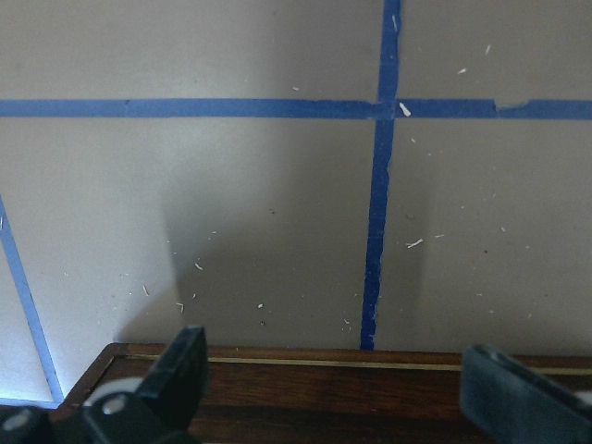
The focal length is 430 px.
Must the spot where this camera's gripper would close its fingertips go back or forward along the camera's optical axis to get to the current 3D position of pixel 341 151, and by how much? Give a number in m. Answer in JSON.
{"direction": "forward", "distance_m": 0.078}

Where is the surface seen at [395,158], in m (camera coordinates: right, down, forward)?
(0.050, -0.034, 0.236)

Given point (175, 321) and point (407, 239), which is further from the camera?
point (175, 321)

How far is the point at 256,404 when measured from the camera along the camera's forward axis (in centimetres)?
25.4

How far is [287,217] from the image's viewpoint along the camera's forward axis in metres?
0.26

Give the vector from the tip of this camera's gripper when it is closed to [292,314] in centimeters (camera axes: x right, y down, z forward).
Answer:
(-1.9, 2.4, 12.6)

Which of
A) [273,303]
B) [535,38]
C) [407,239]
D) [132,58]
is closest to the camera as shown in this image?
[535,38]

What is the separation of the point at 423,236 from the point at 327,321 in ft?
0.28

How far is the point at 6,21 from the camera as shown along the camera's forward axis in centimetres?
22.6

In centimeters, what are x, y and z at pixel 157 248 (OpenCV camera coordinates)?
(-9.3, 1.8, 27.5)

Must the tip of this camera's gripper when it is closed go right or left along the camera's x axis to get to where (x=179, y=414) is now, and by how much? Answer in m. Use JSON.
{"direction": "left", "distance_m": 0.036}

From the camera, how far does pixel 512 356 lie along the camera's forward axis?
27.8 centimetres

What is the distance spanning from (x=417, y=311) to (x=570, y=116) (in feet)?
0.46

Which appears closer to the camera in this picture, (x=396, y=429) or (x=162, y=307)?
(x=396, y=429)

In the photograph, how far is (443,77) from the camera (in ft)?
0.71

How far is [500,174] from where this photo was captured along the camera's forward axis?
0.23 m

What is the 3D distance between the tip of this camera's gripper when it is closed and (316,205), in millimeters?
104

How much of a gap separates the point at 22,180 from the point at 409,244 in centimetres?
23.8

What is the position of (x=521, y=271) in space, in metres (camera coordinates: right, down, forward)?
(0.129, 0.030, 0.256)

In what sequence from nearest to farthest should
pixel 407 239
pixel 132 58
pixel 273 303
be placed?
pixel 132 58 → pixel 407 239 → pixel 273 303

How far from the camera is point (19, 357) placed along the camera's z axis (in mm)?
328

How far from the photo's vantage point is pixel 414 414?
0.24 meters

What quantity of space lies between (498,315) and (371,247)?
0.09 metres

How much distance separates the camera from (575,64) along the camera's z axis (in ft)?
0.68

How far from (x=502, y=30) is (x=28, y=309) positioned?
13.55 inches

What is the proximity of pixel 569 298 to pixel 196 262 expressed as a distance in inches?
9.06

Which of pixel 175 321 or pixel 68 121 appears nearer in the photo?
pixel 68 121
